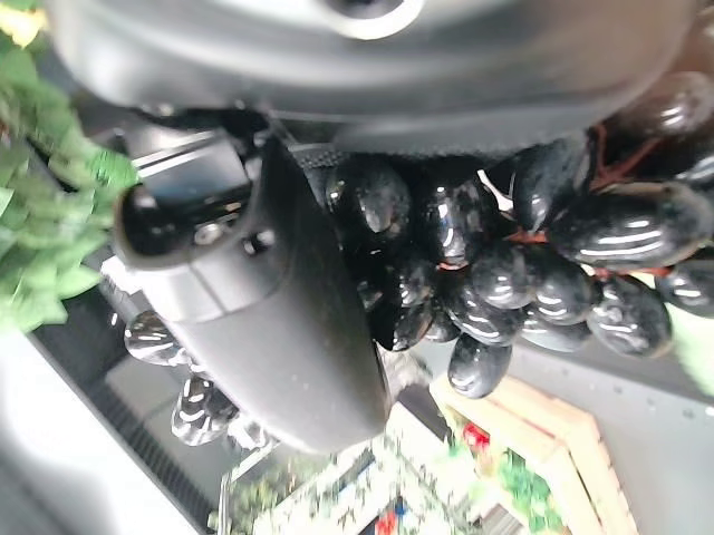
Tell me which of pixel (193, 206) and pixel (347, 284) is more distant from the lens. Reply in plain English.
Answer:
Pixel (347, 284) is the more distant one.
Depth ordering question: pixel (547, 242) in front of pixel (187, 292) relative to the camera? Answer yes or no.
Answer:
No.
Which is farther away in this picture, pixel (569, 420) or pixel (663, 31)? Reply in plain English.
Answer:
Pixel (569, 420) is the farther one.
What distance is pixel (157, 163) from the camera at? Reply in plain English.
Answer:
It's about 6.0 cm away.
Please give distance of pixel (157, 163) from pixel (193, 206). Reply in plain English.
Answer:
About 0.9 cm, straight-line.
